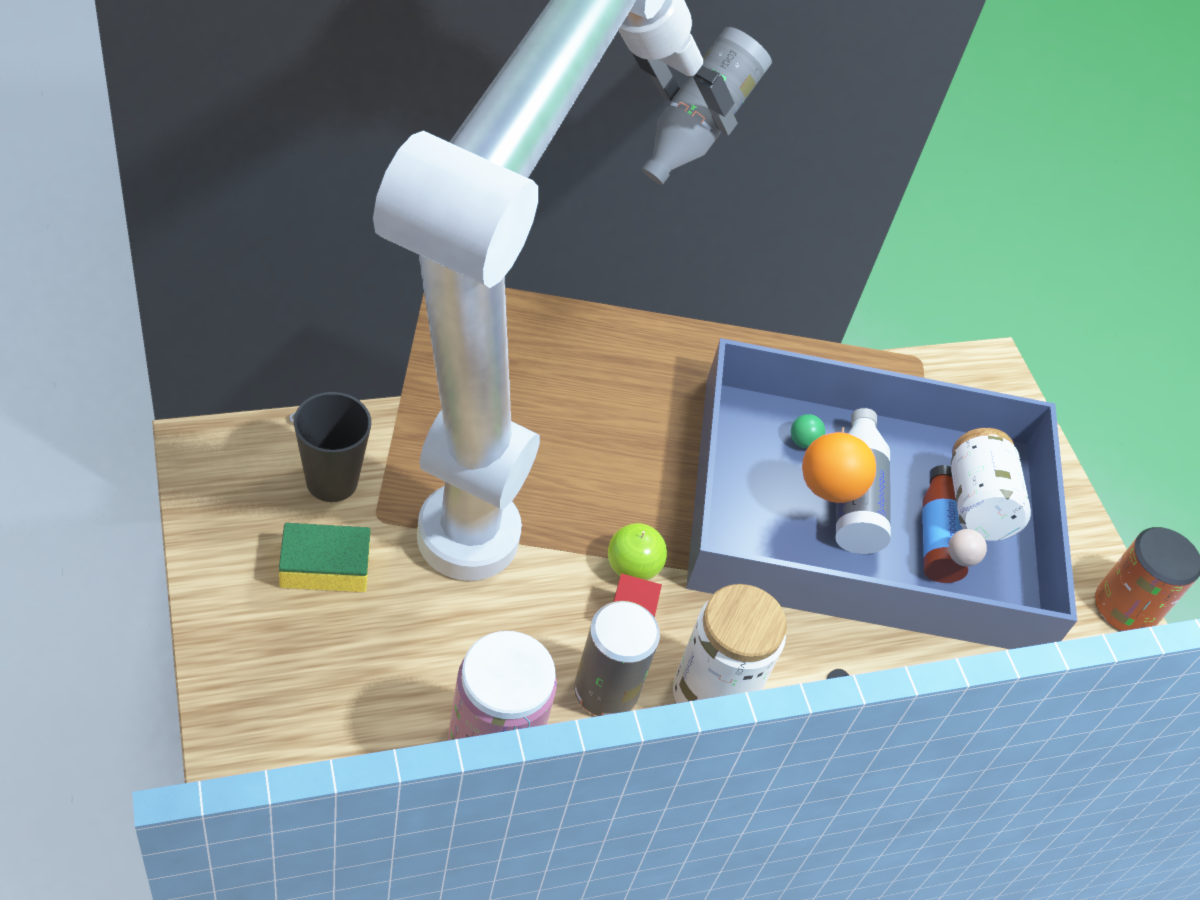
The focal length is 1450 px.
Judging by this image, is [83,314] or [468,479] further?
[83,314]

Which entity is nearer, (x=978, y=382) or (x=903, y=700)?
(x=903, y=700)

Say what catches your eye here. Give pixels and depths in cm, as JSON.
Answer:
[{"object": "bottle", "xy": [691, 111], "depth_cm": 162.2}]

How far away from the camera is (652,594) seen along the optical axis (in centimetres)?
148.2

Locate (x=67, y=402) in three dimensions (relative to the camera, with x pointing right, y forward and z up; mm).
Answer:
(-886, 2411, 79)

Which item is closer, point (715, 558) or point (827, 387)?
point (715, 558)

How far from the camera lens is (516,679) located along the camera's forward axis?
1281 millimetres

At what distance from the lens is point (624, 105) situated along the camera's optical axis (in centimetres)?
184.2

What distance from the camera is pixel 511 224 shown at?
1.022 metres

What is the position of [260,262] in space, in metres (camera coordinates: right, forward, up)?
(-0.446, 1.903, 0.246)

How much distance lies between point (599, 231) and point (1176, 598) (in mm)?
903

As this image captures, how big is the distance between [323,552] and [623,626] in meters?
0.323

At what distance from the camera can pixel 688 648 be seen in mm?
1401

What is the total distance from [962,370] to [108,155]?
5.774 ft

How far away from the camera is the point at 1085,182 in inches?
125.27

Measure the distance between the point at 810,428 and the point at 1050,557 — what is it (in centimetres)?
29.9

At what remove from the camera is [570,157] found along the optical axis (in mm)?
1890

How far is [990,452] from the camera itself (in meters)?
1.577
